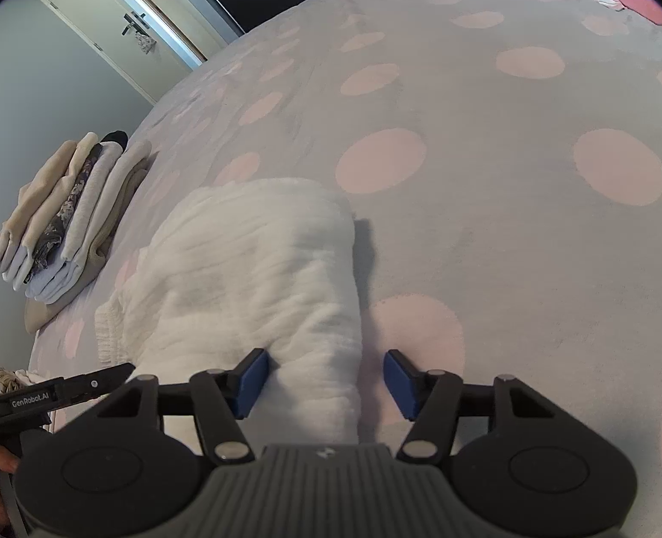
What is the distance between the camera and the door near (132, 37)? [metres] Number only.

1.343

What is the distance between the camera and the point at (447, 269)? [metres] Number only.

0.155

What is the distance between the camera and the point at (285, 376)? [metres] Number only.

0.123

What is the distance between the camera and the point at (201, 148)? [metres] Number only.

0.421

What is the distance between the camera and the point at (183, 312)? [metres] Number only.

0.154

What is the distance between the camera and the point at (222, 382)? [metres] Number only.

0.097

